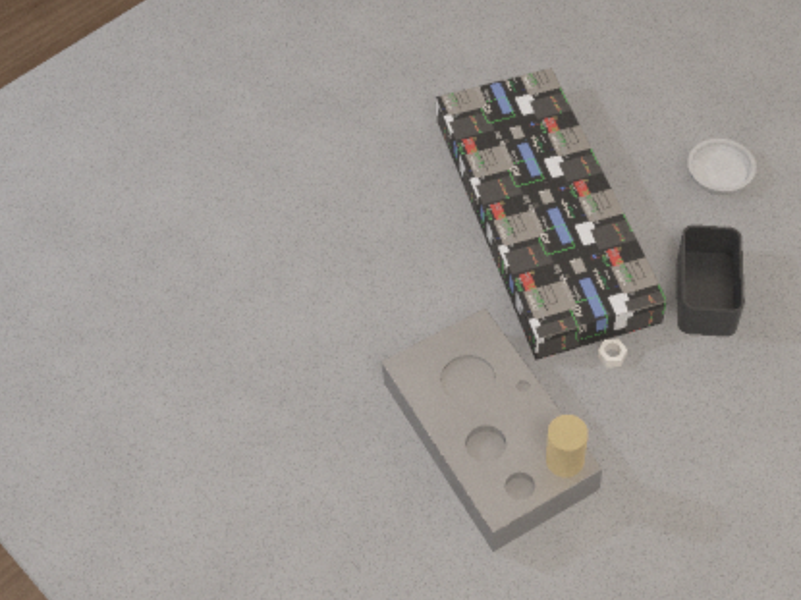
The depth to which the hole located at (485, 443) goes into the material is 0.9 centimeters.
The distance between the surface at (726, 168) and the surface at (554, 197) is 16.4 centimeters.
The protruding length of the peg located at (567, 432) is 4.2 centimeters.
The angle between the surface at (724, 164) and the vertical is 89°.
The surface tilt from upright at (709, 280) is 90°.
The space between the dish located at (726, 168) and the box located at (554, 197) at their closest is 7.8 centimeters.
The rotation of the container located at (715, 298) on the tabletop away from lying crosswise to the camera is 83°.
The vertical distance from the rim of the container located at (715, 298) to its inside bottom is 3.3 centimeters.
